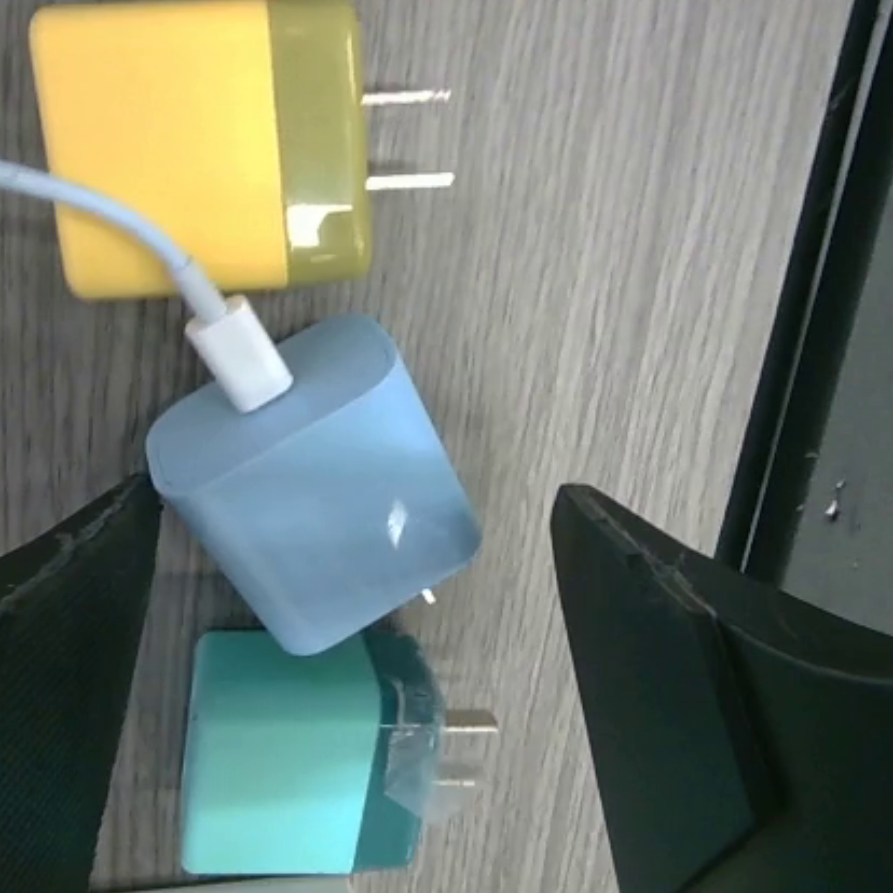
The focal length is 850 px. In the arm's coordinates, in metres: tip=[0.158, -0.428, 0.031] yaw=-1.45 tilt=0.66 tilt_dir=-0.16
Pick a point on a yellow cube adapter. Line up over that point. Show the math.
Yellow cube adapter: at (210, 113)
Spot straight below the gripper: (362, 492)
Offset right in the picture ≈ -0.024 m
Offset up in the picture ≈ 0.062 m
Picture right, in the arm's axes = (cos(yaw), sin(yaw)) = (cos(-1.45), sin(-1.45)) = (0.121, -0.993)
Picture up, in the arm's axes = (-sin(yaw), cos(yaw)) = (0.993, 0.121)
Move = offset right × picture right + offset up × picture up = -0.024 × (0.121, -0.993) + 0.062 × (0.993, 0.121) = (0.059, 0.031) m
New position = tip + move = (0.158, -0.428) + (0.059, 0.031) = (0.217, -0.397) m
Distance to move = √(0.059² + 0.031²) = 0.067 m
Lined up before moving (within 0.02 m)? 0.067 ≥ 0.02, so no
